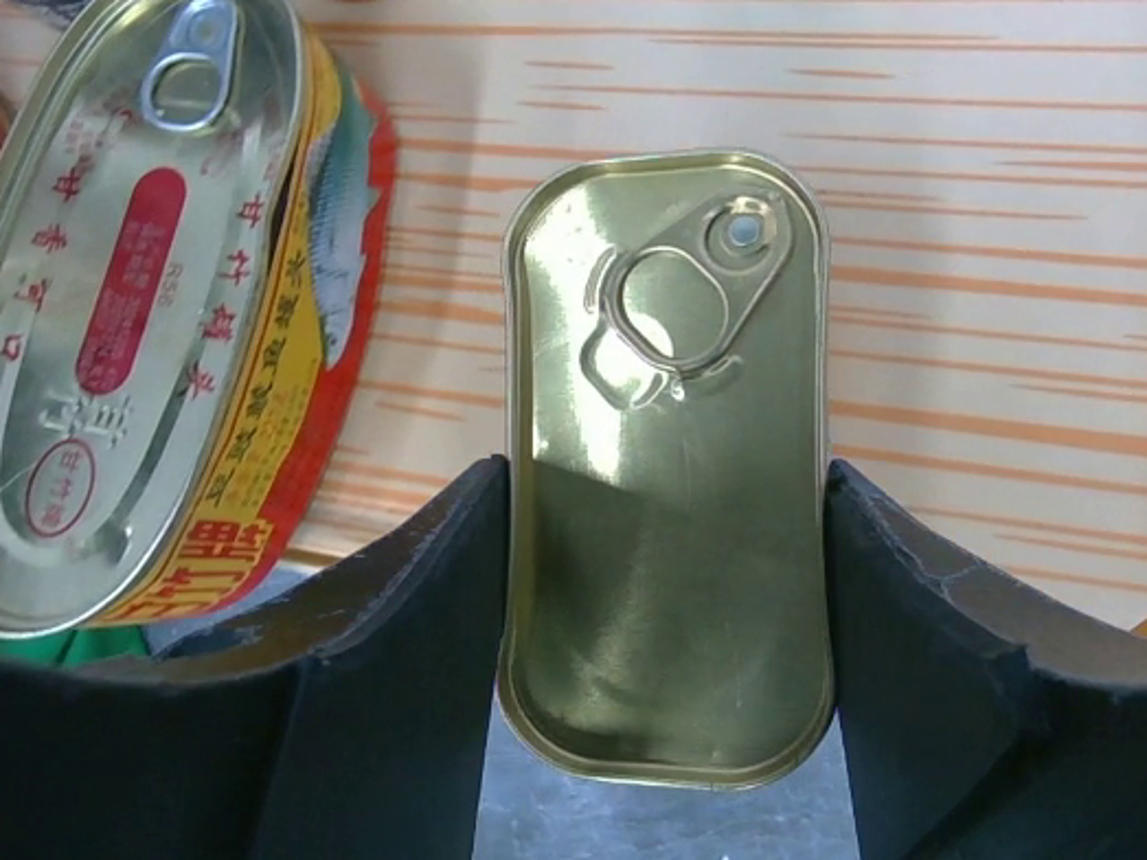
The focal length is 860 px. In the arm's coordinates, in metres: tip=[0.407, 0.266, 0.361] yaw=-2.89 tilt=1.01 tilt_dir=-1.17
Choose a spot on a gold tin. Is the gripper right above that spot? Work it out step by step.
Gold tin: at (667, 652)
Going straight down, the gripper lands at: (664, 489)
Error right in the picture ≈ 0.005 m
Error up in the picture ≈ -0.024 m
Picture right, in the arm's axes = (cos(yaw), sin(yaw)) = (cos(-2.89), sin(-2.89)) = (-0.969, -0.249)
Picture up, in the arm's axes = (-sin(yaw), cos(yaw)) = (0.249, -0.969)
Move = error right · picture right + error up · picture up = 0.005 · (-0.969, -0.249) + (-0.024) · (0.249, -0.969) = (-0.011, 0.022) m
Target = tip + move = (0.407, 0.266) + (-0.011, 0.022) = (0.396, 0.288) m
Distance to move = √((-0.011)² + 0.022²) = 0.025 m
Lined up (within 0.02 m)? 0.025 ≥ 0.02, so no
